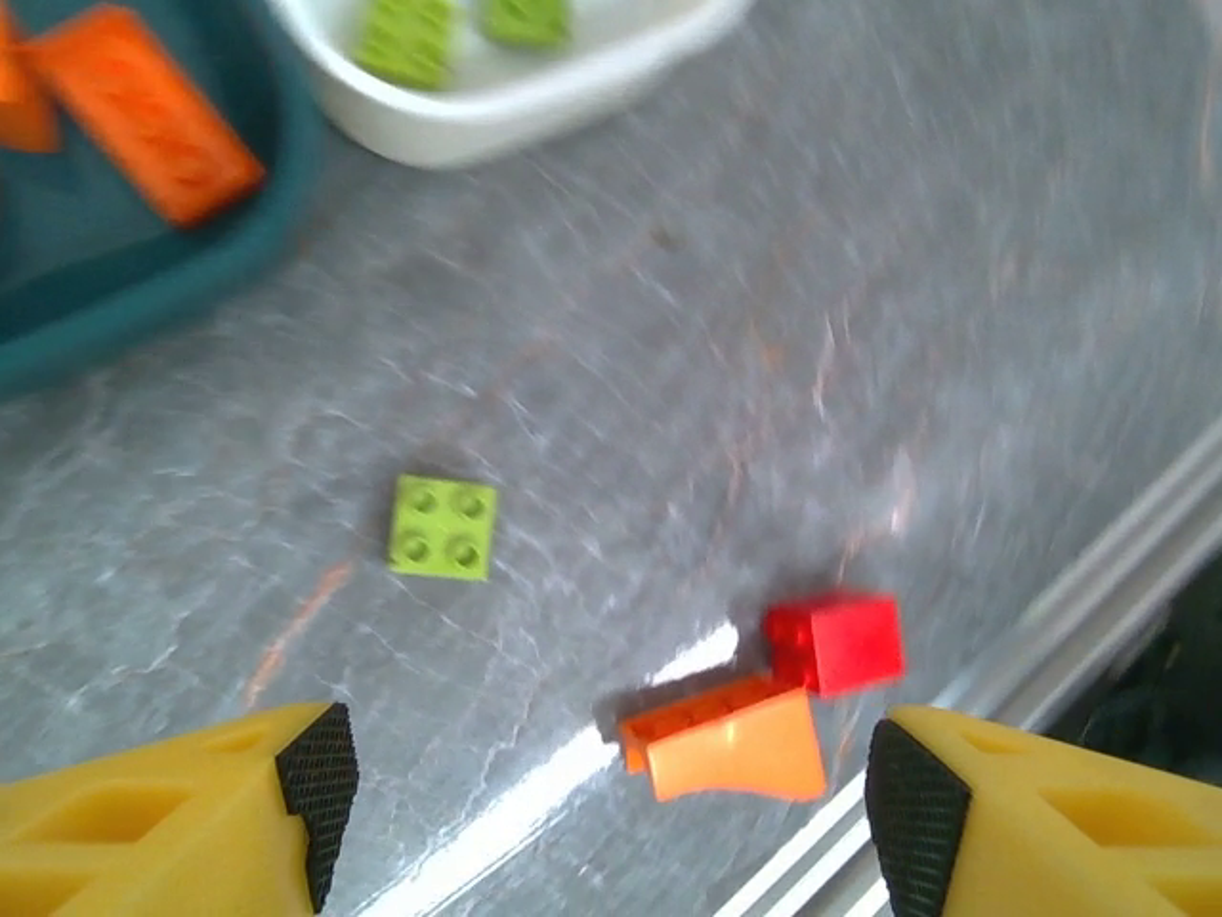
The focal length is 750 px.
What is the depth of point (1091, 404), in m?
0.367
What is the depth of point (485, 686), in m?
0.269
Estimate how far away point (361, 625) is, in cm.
25.8
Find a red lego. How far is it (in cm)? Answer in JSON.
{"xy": [835, 640], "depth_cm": 27.7}
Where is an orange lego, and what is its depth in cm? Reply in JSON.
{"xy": [726, 742], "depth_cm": 26.2}
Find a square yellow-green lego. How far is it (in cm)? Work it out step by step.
Pixel: (443, 528)
Opposite edges: (390, 523), (490, 533)
Span in the image = √((490 - 390)² + (533 - 523)²) = 100 px
Real span ≈ 3.3 cm
Distance = focal length · real span / span in the image = 750 · 3.3 / 100 = 24.8 cm
